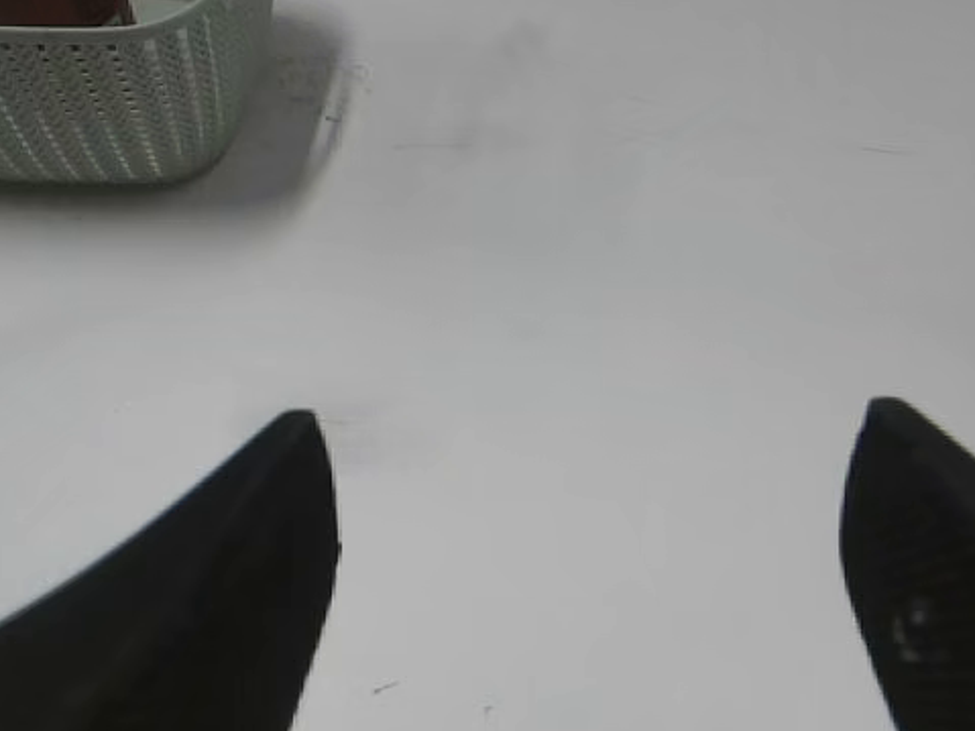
The forward offset of the basket seen at (135, 104) from the gripper's fingertips along the tool axis is 250 mm.
To line the gripper up with the basket seen at (135, 104), it needs to move 157 mm left.
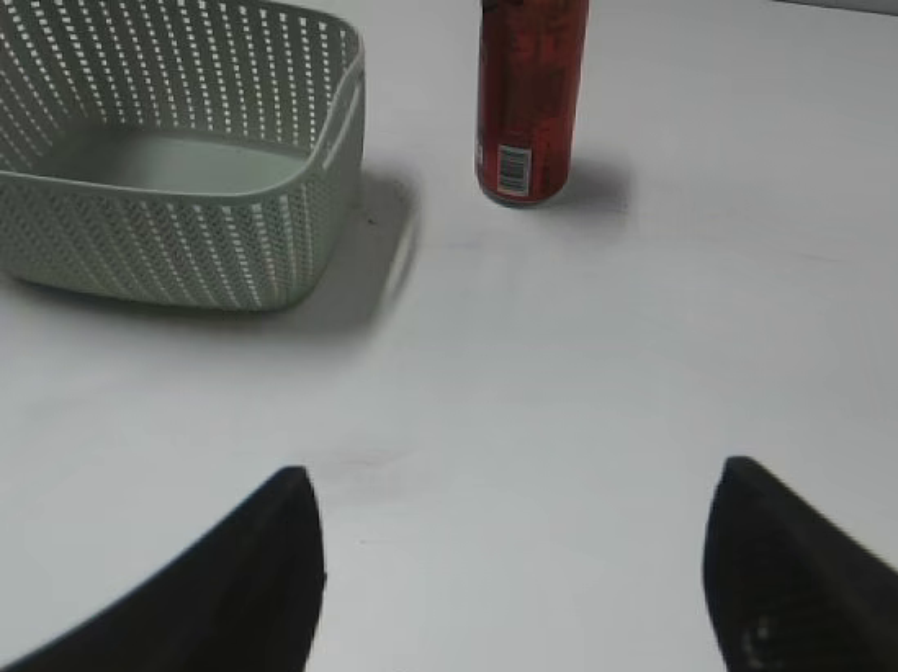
The forward offset of the basket seen at (184, 134) from the gripper's fingertips along the tool axis is 395 mm.
To line the gripper up with the basket seen at (184, 134), it needs to move 190 mm left.
